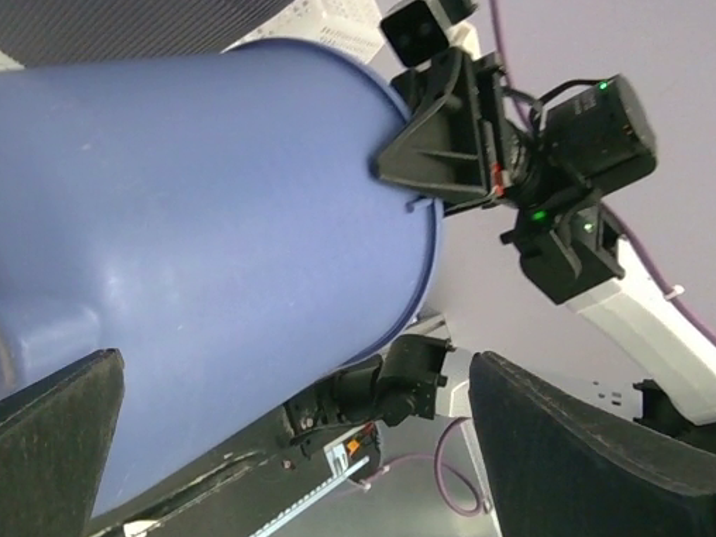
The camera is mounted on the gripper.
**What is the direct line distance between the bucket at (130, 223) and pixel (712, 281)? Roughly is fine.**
80cm

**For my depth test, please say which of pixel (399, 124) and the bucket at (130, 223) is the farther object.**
pixel (399, 124)

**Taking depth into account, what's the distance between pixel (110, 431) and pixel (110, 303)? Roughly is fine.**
7cm

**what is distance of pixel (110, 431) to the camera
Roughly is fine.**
14cm

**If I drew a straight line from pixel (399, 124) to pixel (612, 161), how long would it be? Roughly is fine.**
16cm

